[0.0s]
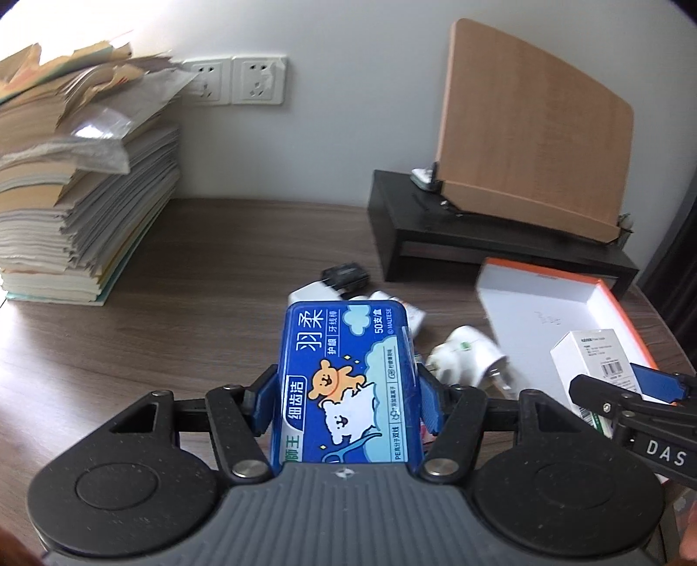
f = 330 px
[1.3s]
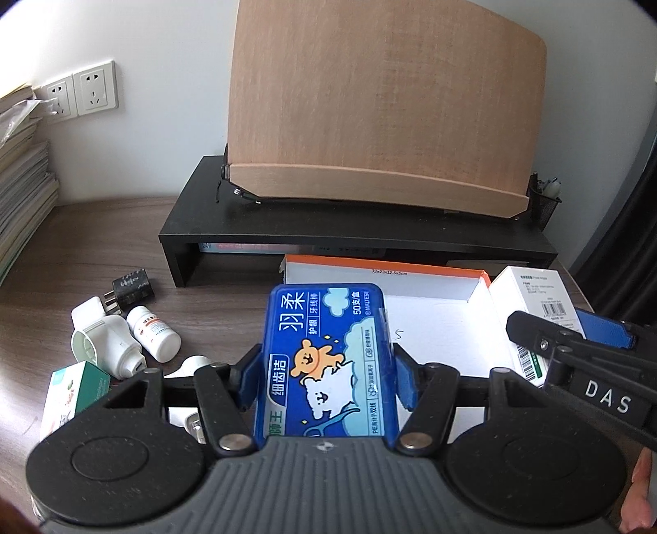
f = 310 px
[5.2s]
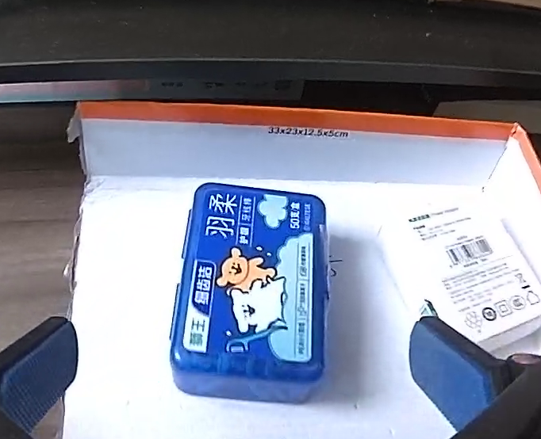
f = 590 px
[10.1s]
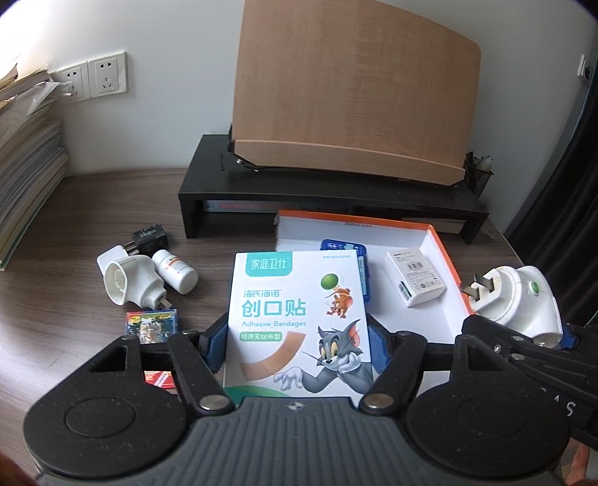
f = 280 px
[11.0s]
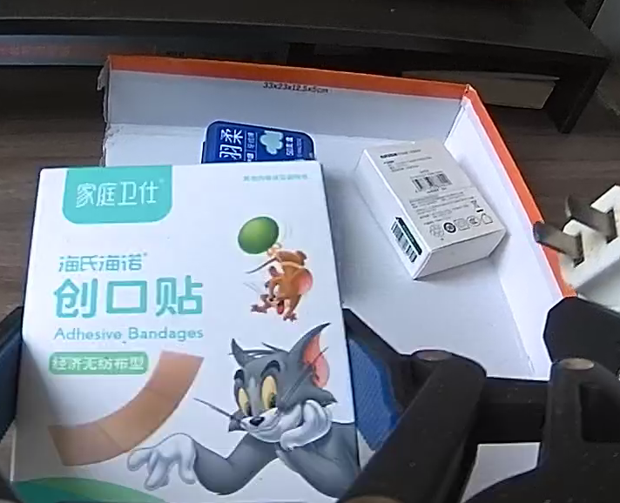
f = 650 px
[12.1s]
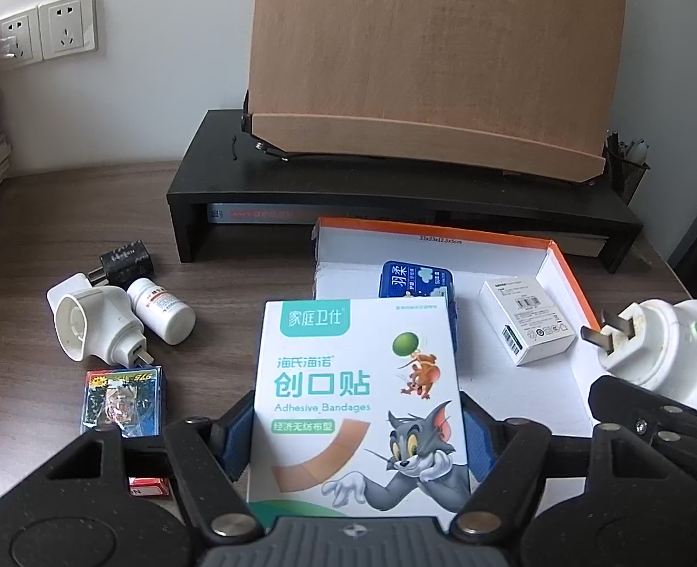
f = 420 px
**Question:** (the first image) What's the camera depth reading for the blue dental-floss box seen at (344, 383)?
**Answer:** Looks like 4.9 inches.

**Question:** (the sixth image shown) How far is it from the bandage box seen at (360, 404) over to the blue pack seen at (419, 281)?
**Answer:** Close to 8.3 inches.

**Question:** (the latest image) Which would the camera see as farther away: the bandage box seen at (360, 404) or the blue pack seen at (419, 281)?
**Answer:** The blue pack, I'd say.

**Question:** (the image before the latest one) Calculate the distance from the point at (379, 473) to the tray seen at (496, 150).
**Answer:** Estimated: 12.8 inches.

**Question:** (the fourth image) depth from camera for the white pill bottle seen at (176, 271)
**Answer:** I'd say 11.3 inches.

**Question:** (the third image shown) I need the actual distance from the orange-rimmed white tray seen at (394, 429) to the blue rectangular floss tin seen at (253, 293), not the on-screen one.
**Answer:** I get 3.3 inches.

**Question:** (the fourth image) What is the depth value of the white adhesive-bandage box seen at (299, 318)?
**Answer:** Around 5.1 inches.

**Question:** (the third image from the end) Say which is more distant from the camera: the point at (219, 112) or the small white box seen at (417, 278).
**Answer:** The point at (219, 112) is the more distant one.

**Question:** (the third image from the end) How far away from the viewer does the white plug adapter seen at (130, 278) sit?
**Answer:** That's 9.8 inches.

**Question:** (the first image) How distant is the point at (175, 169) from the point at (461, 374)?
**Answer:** Just about 20.6 inches.

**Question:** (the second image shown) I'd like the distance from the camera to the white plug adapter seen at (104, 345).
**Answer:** That's 8.2 inches.

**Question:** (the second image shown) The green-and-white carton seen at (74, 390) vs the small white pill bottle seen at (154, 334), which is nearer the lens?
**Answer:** That's the green-and-white carton.

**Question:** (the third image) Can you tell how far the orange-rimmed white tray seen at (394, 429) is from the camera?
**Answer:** That's 9.2 inches.

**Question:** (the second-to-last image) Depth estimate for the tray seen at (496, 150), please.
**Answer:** It's roughly 14.7 inches from the lens.

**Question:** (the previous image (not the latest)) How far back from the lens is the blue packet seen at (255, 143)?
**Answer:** I'd say 13.2 inches.

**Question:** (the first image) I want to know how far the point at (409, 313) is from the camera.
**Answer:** 12.5 inches, roughly.

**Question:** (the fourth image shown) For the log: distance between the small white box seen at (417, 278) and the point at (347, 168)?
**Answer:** About 7.1 inches.

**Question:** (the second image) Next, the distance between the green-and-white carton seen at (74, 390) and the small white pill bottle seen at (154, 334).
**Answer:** About 3.7 inches.

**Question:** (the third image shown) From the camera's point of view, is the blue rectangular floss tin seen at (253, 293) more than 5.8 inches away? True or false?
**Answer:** true

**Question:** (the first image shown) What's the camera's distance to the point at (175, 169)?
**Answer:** Roughly 18.4 inches.

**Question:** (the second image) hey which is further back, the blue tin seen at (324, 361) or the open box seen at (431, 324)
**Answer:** The open box is deeper.

